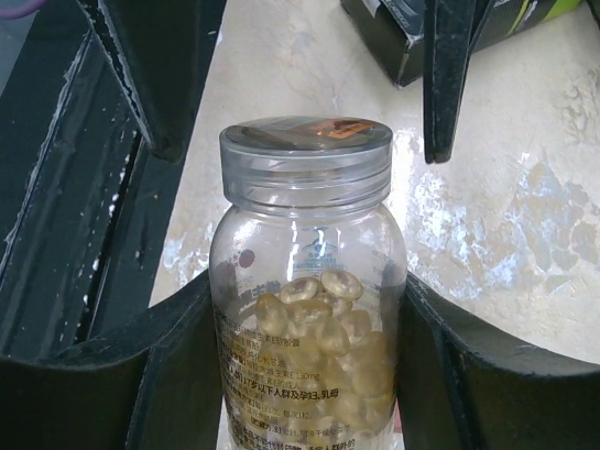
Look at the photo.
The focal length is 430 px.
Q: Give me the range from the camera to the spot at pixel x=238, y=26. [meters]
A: 0.361 m
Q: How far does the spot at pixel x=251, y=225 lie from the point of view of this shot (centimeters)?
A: 9.6 cm
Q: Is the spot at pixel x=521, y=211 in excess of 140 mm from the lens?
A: Yes
